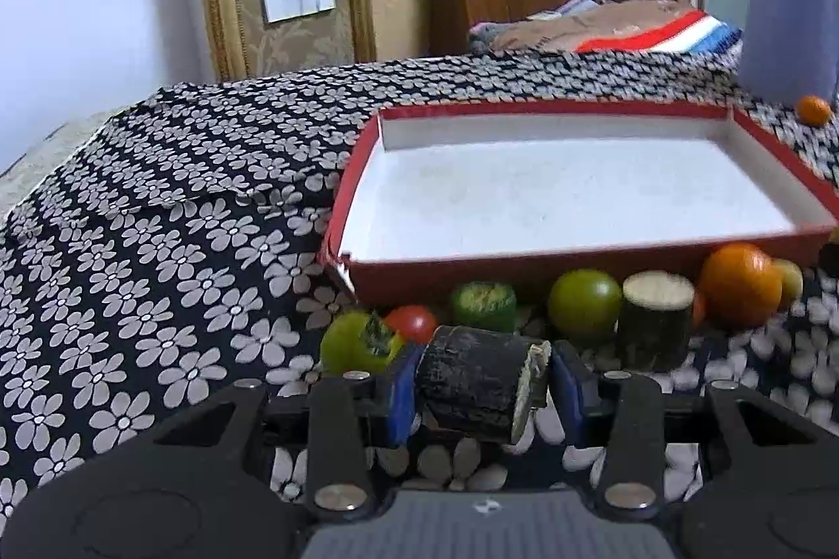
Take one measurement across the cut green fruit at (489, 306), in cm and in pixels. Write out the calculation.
Physical span ≈ 3.0 cm
Endpoints: (451, 302), (516, 309)
Apparent span = √((516 - 451)² + (309 - 302)²) = 65 px
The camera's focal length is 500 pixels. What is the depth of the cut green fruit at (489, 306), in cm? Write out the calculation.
Distance from the camera = focal length · physical span / apparent span = 500 · 3.0 / 65 = 23.1 cm
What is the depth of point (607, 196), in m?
0.34
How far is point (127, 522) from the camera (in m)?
0.04
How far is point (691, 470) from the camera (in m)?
0.15
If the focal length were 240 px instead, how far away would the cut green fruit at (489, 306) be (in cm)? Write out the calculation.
Distance from the camera = focal length · physical span / apparent span = 240 · 3.0 / 65 = 11.1 cm
